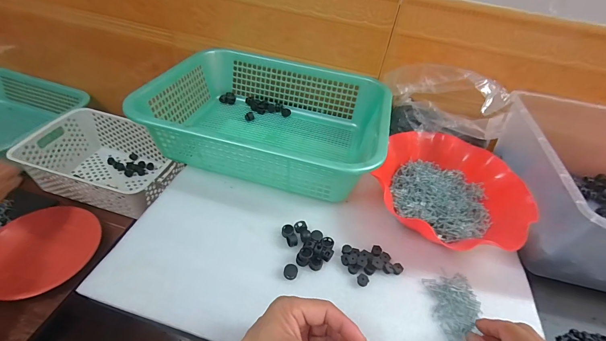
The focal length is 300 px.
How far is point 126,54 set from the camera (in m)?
0.965

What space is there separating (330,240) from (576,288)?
35.6 centimetres

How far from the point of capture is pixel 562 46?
48.3cm

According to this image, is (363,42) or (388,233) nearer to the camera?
(388,233)

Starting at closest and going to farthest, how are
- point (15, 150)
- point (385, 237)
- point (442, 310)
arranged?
point (442, 310) < point (385, 237) < point (15, 150)

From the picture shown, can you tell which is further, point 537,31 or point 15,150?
point 15,150

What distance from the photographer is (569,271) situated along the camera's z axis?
393 mm

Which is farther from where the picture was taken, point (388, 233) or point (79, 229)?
point (79, 229)

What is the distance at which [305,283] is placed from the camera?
375 millimetres

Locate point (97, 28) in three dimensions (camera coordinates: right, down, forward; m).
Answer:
(-0.615, -0.425, 0.910)

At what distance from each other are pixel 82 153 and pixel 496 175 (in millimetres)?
954

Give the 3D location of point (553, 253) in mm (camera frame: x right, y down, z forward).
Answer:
(317, 105, 383)

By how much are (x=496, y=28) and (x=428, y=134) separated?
20.2cm

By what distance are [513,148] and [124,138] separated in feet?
2.871

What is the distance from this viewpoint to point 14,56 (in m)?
0.899

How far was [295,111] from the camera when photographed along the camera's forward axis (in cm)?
64.5

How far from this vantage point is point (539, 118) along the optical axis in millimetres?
584

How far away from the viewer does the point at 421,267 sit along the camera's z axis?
0.398 meters

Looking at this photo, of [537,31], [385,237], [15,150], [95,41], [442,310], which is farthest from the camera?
[95,41]

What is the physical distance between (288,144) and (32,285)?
2.014 ft

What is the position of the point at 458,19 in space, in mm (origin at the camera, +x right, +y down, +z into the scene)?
(255, -248, 498)

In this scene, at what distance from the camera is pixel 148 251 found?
38.6 cm

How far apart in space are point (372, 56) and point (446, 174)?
0.256m
